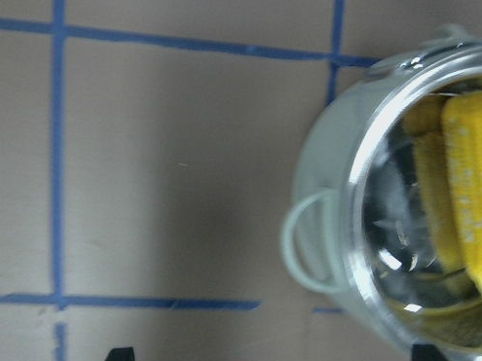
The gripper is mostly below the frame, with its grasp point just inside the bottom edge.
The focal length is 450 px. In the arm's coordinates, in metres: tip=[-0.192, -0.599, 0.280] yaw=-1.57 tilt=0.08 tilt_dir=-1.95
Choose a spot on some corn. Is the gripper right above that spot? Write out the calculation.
Corn: pixel (477, 125)
Going straight down, the gripper lands at: (226, 212)
Offset right in the image ~ 0.185 m
Offset up in the image ~ 0.080 m
Image right, in the arm's axes = (cos(yaw), sin(yaw)) = (cos(-1.57), sin(-1.57)) = (0.001, -1.000)
Image up, in the arm's axes = (-sin(yaw), cos(yaw)) = (1.000, 0.001)
Move = offset right * image right + offset up * image up = 0.185 * (0.001, -1.000) + 0.080 * (1.000, 0.001) = (0.080, -0.185) m
Goal = tip + move = (-0.192, -0.599) + (0.080, -0.185) = (-0.112, -0.784) m
Distance to move = sqrt(0.080**2 + (-0.185)**2) = 0.202 m
Lined up (within 0.02 m)? 0.202 >= 0.02, so no
